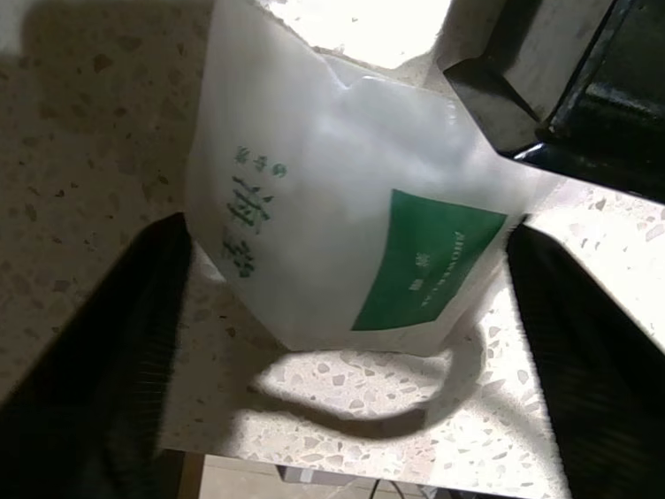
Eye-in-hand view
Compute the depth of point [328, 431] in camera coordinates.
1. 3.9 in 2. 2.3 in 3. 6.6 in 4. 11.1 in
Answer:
3.
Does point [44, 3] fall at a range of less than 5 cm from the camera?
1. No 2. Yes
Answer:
1.
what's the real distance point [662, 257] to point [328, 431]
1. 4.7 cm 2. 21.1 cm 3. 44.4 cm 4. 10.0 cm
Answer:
4.
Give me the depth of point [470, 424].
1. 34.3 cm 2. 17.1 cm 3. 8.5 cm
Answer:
2.
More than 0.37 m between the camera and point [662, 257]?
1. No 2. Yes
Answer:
1.
